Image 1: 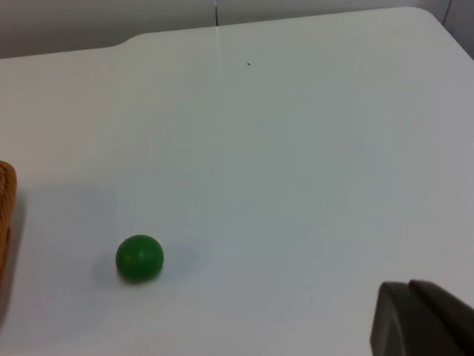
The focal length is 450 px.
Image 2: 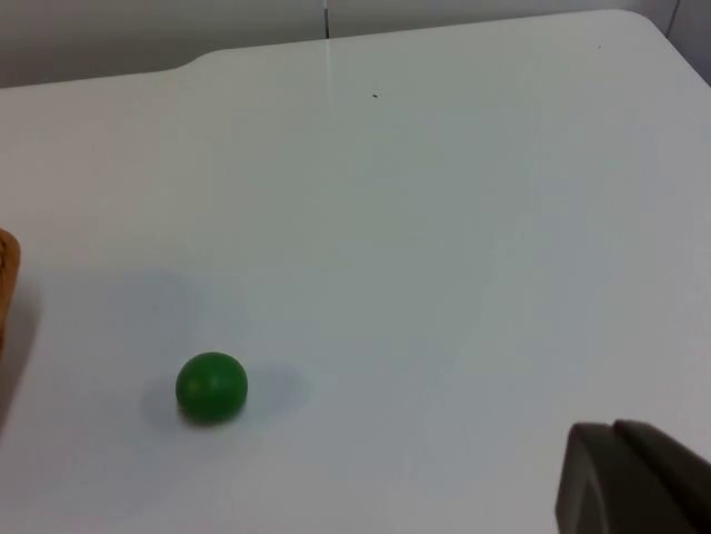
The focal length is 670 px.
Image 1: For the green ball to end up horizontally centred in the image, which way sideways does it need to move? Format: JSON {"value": "right"}
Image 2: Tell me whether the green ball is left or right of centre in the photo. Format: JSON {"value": "left"}
